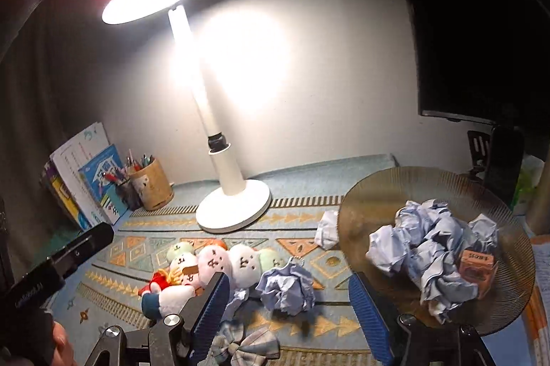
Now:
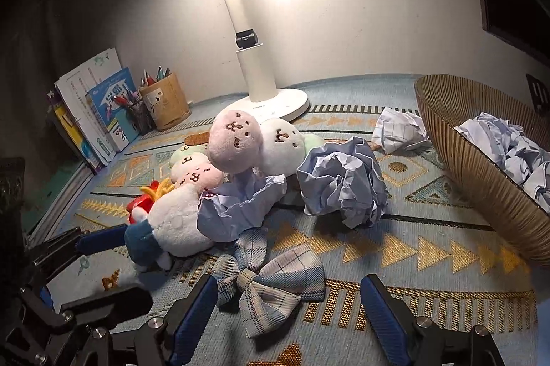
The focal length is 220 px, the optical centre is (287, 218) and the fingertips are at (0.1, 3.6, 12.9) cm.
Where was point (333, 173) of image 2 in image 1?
[277, 289]
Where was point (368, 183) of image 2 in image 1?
[300, 292]
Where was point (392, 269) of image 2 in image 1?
[321, 337]
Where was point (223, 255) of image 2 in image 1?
[218, 334]
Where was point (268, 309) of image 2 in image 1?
[247, 364]
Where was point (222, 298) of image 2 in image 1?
[220, 359]
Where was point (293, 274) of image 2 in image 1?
[260, 345]
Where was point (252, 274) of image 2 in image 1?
[236, 345]
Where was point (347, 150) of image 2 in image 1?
[286, 271]
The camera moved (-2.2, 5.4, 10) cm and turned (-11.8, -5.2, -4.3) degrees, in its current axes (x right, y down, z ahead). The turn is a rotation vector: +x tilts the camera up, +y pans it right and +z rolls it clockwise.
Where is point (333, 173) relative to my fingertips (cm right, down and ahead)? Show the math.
Same point in image 1: (277, 289)
Lens distortion: too large to triangulate
Estimated depth ≈ 13.2 cm
Right of the camera = (x − centre x) × depth / focal length = (333 − 287) × 13.2 / 220 = 2.8 cm
Down from the camera = (y − centre y) × depth / focal length = (173 − 218) × 13.2 / 220 = -2.7 cm
From the fingertips = (right, down, depth) − fingertips = (2.8, -2.7, 13.2) − (0.1, 3.6, 12.9) = (2.7, -6.3, 0.3) cm
If I closed now, would that point be between the fingertips? no
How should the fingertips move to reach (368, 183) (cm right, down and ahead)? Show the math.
Same point in image 1: (300, 292)
Lens distortion: too large to triangulate
Estimated depth ≈ 13.0 cm
Right of the camera ≈ 5.1 cm
Down from the camera ≈ -2.2 cm
From the fingertips = (right, down, depth) − fingertips = (5.1, -2.2, 13.0) − (0.1, 3.6, 12.9) = (5.0, -5.8, 0.1) cm
If I closed now, would that point be between the fingertips? no
